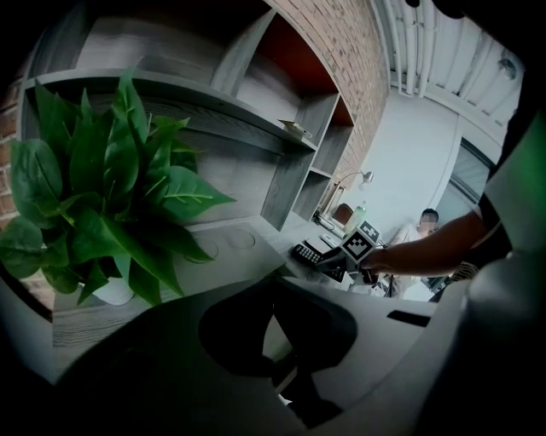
**Check which of the point at column 228, row 199 and the point at column 366, row 270 is farther from the camera.**
point at column 366, row 270

**Please determine how far apart the point at column 154, row 180 and the point at column 228, row 199 are. (in m) Round it.**
0.07

**Out of the point at column 154, row 180 and the point at column 251, row 211, which one is the farther away?**
point at column 251, row 211

**Taking depth into account, what's the distance between the point at column 251, row 211 and the point at column 294, row 252? (in m) Round it.**
0.25

**How far into the scene is the point at column 319, row 158, counting from the camera? (in m) Round it.**
0.62

**Does the point at column 294, row 252 or the point at column 339, row 174 sit farther from the camera?**
point at column 339, row 174

